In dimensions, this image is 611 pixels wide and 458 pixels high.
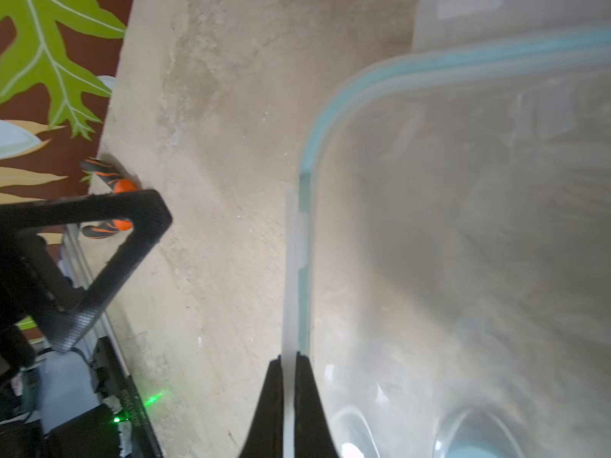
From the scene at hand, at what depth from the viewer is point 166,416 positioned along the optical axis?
251 mm

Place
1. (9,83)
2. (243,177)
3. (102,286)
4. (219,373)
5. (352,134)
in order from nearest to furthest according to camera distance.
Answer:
(102,286) → (352,134) → (243,177) → (219,373) → (9,83)

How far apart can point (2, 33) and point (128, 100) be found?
0.439 ft

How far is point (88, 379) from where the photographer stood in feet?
1.035

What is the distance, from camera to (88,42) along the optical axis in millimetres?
293

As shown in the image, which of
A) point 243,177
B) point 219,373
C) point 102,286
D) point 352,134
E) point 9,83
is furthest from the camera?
point 9,83

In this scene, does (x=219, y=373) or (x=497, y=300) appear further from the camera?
(x=219, y=373)

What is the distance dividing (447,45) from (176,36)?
226 millimetres

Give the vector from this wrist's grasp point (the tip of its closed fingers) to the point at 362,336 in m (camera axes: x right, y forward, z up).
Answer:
(0.038, 0.048, -0.004)

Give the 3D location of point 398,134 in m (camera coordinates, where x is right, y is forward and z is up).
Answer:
(0.045, 0.131, 0.043)

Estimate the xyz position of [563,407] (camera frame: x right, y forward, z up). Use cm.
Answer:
(9.5, 10.5, -6.2)

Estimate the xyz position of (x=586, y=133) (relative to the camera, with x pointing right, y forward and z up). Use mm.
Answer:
(98, 100, 31)

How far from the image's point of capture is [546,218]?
0.105 m

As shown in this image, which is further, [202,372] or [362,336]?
[202,372]

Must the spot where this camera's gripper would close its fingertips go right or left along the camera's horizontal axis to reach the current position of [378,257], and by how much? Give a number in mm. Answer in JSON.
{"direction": "right", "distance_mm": 45}

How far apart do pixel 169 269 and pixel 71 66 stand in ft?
0.925

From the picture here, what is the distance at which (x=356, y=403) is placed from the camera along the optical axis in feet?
0.479

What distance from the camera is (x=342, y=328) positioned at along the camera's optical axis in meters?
0.149

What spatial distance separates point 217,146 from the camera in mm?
198

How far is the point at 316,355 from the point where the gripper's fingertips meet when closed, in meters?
0.068

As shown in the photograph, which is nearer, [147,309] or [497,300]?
[497,300]

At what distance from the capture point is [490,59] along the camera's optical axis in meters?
0.112

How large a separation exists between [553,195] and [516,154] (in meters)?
0.019

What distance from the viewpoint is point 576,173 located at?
10.1 cm

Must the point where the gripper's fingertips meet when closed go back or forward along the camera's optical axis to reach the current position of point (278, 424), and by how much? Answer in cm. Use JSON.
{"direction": "back", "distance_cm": 3.0}

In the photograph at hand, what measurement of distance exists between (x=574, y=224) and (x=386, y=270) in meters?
0.069

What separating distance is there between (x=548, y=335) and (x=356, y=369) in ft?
0.270
